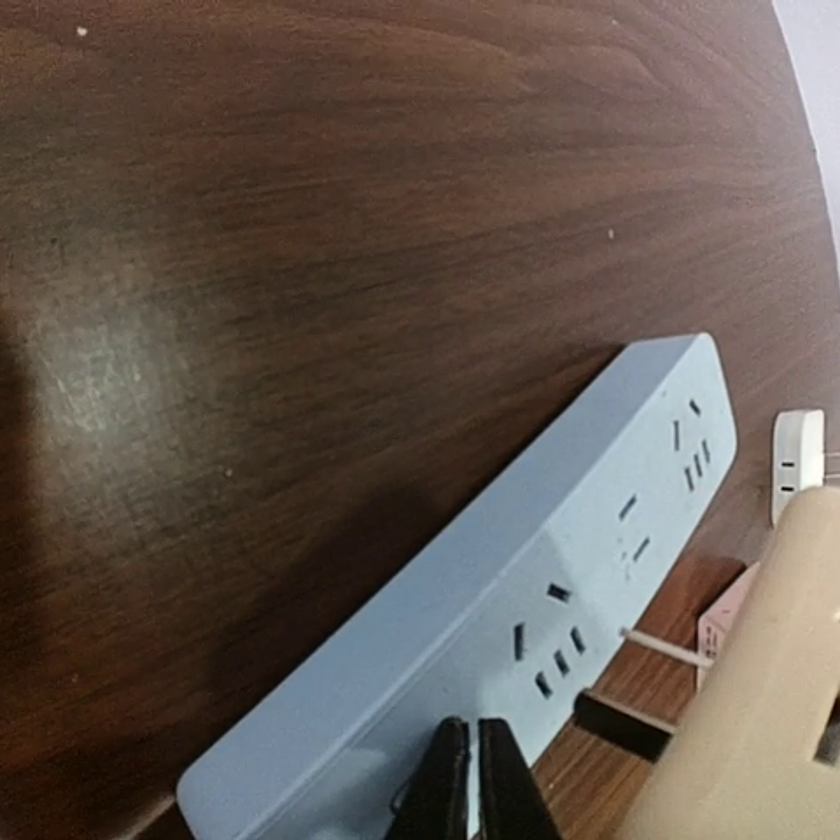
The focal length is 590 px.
Operator: After the wrist spins the camera half a turn around its viewing axis, where would the light blue power strip at (557, 560) be relative to the cube at (837, 700): right or left?
Robot: right
Operator: Which direction would be a mistaken instruction for sliding from the cube at (837, 700) over to the light blue power strip at (557, 560) in this image, left or right?
Robot: right
